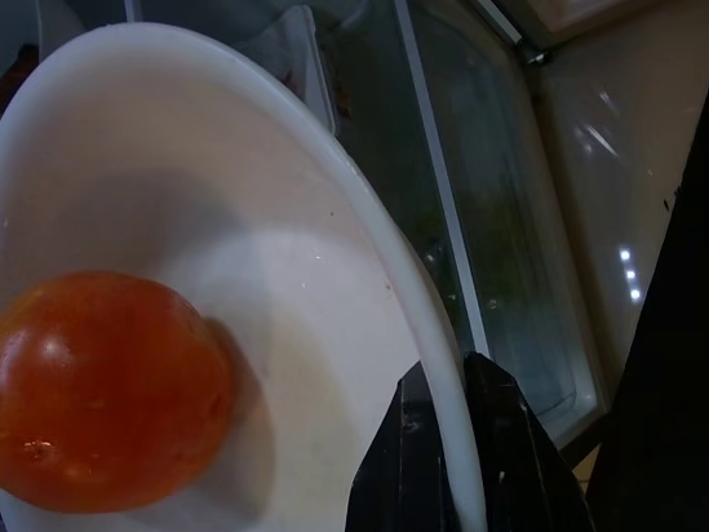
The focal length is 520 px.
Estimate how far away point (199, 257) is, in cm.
14.8
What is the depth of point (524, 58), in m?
0.810
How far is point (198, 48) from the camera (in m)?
0.077
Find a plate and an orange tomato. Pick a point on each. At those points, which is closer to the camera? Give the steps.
Plate: at (260, 258), depth ≈ 13.7 cm
Orange tomato: at (110, 389), depth ≈ 11.5 cm
Comparison: 11.5 < 13.7
Answer: orange tomato
